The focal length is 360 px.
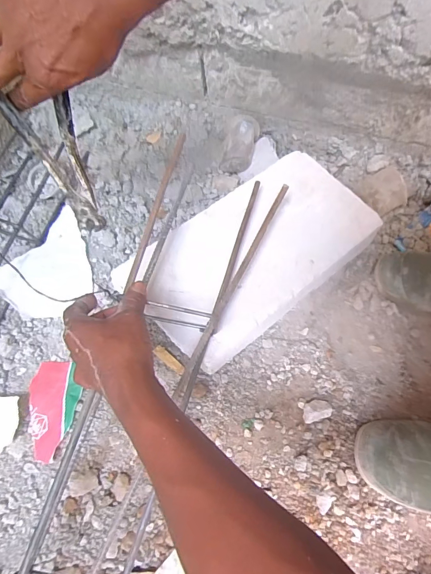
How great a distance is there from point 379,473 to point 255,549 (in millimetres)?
310

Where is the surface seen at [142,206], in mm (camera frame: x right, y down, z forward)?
(-122, -138, 641)

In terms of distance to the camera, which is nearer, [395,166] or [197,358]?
[197,358]

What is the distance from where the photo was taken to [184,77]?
67.2cm

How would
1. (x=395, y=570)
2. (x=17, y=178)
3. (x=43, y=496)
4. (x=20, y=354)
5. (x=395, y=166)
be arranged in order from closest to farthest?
(x=395, y=570), (x=43, y=496), (x=20, y=354), (x=395, y=166), (x=17, y=178)

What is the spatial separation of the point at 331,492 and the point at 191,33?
712mm

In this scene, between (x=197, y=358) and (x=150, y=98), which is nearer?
(x=197, y=358)

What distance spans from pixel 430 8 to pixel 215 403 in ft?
1.913

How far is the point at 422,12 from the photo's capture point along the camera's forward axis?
435 millimetres

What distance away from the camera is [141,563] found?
441 mm

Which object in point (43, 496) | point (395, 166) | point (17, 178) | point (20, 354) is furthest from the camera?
point (17, 178)

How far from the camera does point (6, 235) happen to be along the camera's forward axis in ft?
2.205

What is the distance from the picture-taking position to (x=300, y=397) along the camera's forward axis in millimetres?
506

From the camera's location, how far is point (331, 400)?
487 millimetres

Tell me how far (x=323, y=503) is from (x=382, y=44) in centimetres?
63.1

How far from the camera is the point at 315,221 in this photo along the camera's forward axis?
54.0 centimetres

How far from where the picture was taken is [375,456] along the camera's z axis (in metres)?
0.417

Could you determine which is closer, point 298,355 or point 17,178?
point 298,355

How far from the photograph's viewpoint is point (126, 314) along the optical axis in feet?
1.176

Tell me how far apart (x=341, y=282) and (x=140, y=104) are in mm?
542

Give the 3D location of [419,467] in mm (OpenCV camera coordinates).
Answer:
(257, 227, 411)

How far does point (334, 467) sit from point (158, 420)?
317 millimetres

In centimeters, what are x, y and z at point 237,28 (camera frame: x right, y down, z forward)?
(3.6, -38.4, 54.5)
